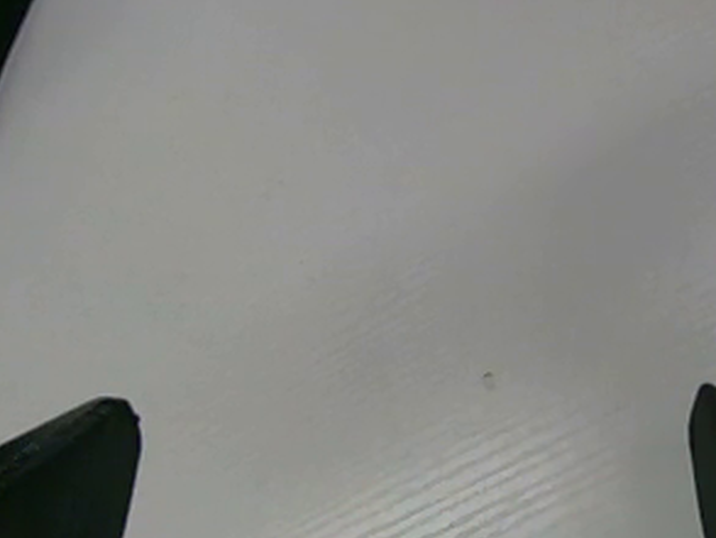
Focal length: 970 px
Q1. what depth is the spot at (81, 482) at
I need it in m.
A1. 0.129m

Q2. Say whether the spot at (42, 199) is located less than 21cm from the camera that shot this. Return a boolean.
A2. false

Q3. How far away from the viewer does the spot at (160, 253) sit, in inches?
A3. 14.9in

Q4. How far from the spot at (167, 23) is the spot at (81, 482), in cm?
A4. 30.1cm

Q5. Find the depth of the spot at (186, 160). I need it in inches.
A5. 15.0in

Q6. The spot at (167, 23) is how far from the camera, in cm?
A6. 39.9cm

